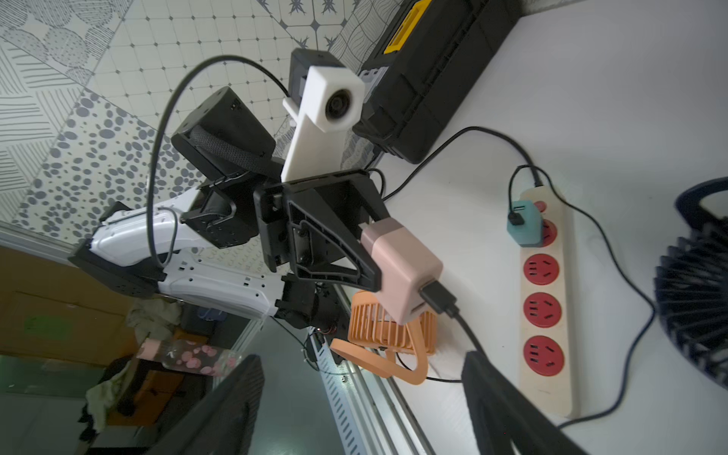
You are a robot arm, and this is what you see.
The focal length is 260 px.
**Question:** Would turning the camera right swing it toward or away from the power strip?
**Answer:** toward

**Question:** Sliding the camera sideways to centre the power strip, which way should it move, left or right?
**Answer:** right

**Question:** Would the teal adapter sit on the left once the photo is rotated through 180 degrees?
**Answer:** yes

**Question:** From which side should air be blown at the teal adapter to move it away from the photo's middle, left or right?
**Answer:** left

